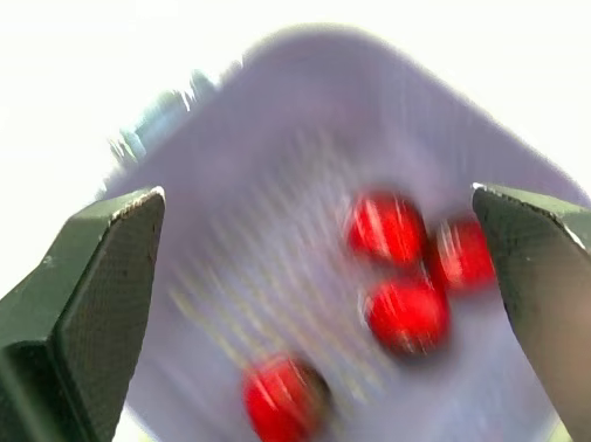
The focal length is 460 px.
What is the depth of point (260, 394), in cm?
17.0
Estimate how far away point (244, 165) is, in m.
0.221
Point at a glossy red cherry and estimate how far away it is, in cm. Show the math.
Pixel: (284, 393)
Opposite edges: (244, 399), (329, 399)
Span in pixels = 329 - 244 = 85 px
Physical span ≈ 3.3 cm
Distance = focal length × physical span / span in pixels = 460 × 3.3 / 85 = 17.9 cm
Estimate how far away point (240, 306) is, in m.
0.196
